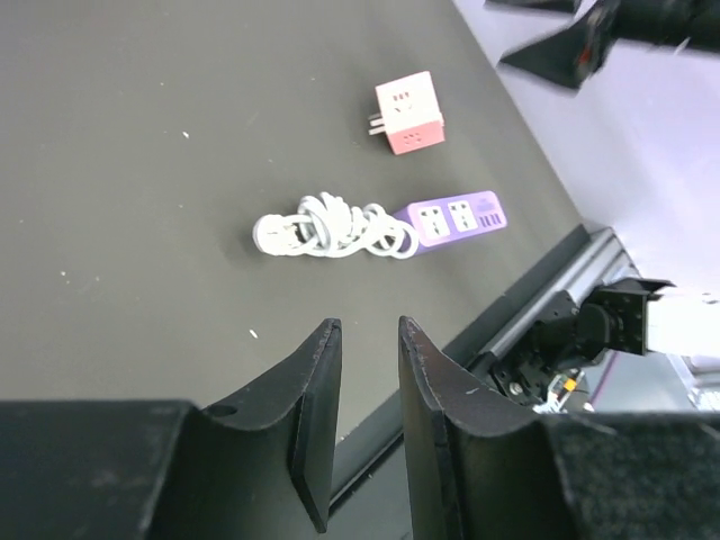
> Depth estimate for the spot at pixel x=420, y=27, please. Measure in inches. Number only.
24.9
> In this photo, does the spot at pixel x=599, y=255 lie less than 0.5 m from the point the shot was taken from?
no
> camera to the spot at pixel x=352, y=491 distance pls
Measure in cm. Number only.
37.4
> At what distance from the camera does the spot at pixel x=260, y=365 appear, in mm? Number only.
365
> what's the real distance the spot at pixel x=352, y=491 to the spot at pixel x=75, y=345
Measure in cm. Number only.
24.5
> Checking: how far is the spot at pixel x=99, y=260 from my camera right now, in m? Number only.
0.325
